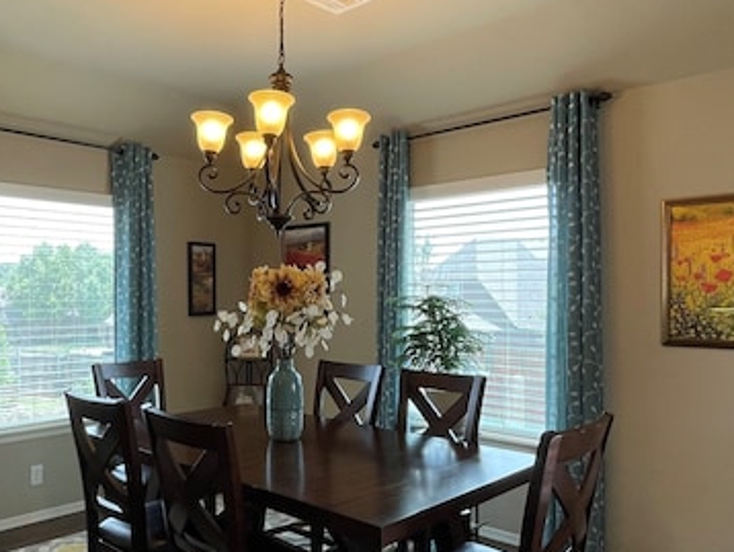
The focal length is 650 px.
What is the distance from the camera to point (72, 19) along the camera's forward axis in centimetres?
336

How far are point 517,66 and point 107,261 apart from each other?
9.79ft

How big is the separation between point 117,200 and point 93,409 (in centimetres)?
244

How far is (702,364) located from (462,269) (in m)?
1.45

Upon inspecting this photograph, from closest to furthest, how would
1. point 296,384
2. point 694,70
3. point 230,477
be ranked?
point 230,477, point 296,384, point 694,70

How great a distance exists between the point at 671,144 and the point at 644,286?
728 millimetres

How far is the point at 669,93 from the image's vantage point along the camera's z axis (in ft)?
11.7

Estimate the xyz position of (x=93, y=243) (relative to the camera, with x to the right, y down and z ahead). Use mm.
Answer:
(-1958, -234, 4460)

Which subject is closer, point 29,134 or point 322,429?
point 322,429

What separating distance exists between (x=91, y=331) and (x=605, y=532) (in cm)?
348

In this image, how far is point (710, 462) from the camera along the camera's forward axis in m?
3.43

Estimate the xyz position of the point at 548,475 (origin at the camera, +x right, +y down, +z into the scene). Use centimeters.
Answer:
(52, 59, 199)

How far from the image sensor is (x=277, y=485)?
2.21 meters

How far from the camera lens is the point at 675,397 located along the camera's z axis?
3.54 meters

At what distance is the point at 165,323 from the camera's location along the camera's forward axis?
4879 mm

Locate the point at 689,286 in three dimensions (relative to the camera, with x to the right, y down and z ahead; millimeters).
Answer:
(1587, 58, 3510)

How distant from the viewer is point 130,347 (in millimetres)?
4445

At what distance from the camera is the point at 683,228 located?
3.52 meters

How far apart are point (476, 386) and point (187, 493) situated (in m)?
1.54

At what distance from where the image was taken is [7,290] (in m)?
3.98

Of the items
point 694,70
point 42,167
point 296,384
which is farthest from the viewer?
point 42,167

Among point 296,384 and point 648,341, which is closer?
point 296,384

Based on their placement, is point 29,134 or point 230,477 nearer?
point 230,477
